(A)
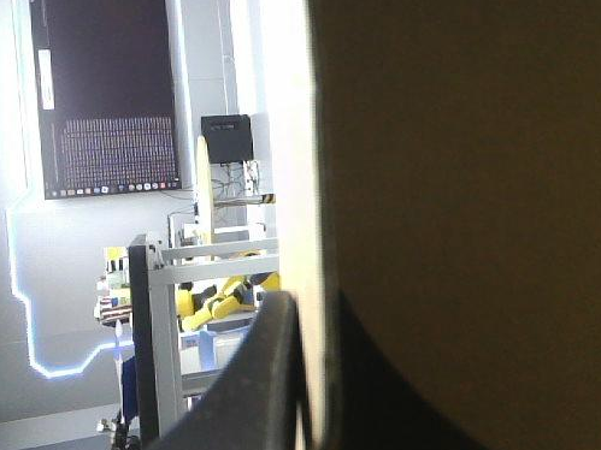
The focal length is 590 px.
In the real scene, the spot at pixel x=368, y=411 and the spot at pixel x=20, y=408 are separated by 489cm, point to point.
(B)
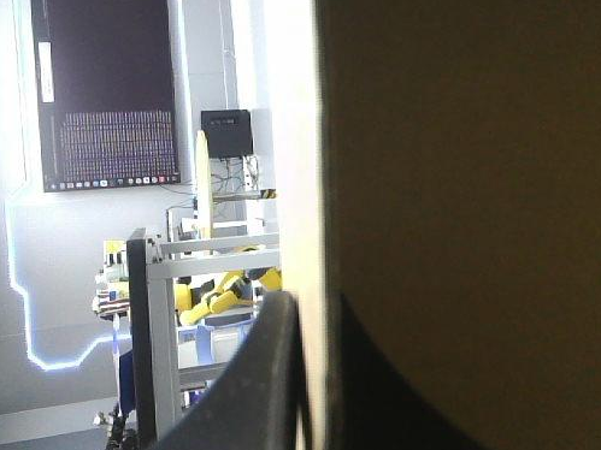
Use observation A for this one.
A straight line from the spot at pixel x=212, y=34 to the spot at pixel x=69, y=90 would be 104cm long.
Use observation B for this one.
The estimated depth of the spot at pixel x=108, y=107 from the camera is 405cm.
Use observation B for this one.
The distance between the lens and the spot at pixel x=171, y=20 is 404cm.
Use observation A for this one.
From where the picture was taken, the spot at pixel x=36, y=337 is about 428cm away.
